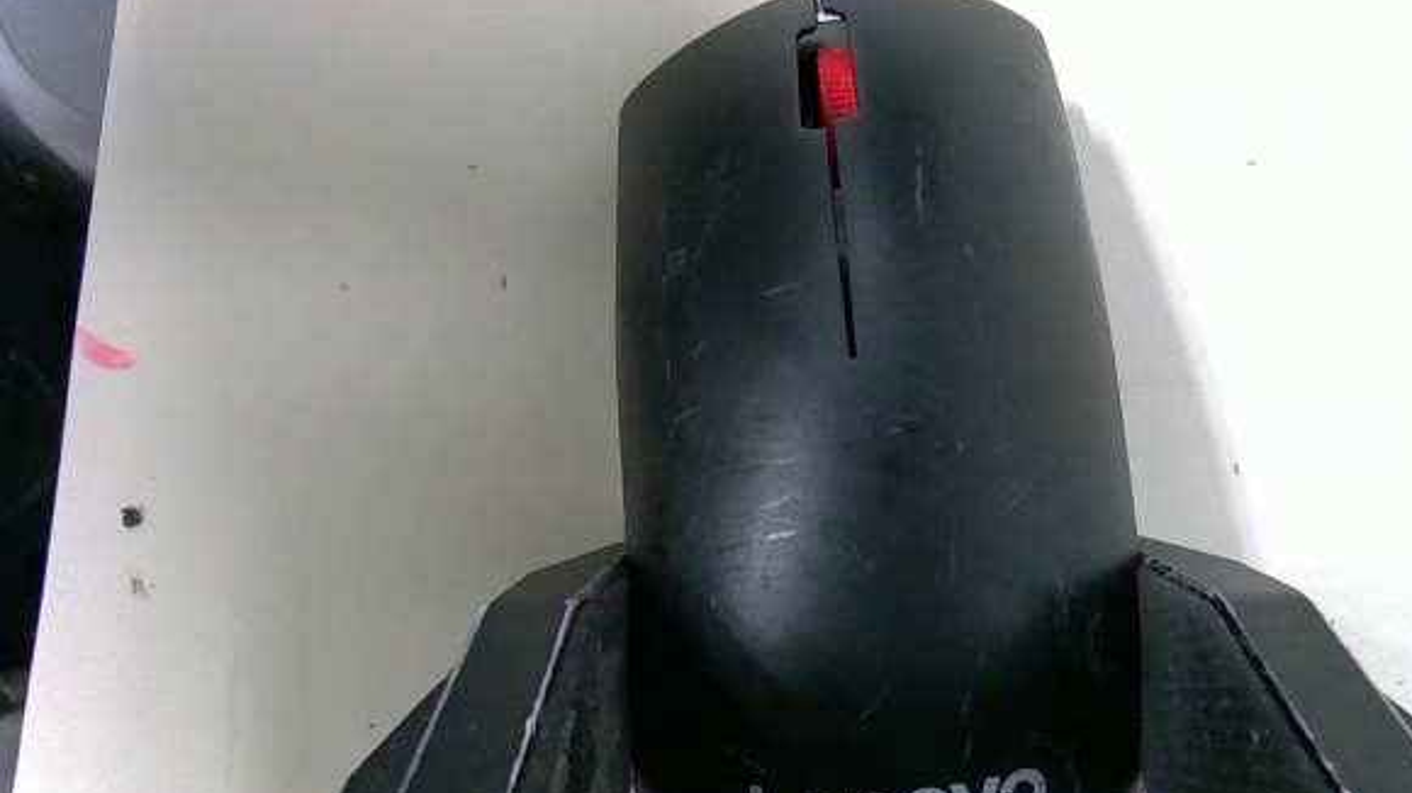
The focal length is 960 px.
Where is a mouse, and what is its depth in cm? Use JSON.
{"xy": [884, 650], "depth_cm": 8.2}
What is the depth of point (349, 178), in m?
0.136
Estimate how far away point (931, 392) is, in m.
0.088
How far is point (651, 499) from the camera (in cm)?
9.5
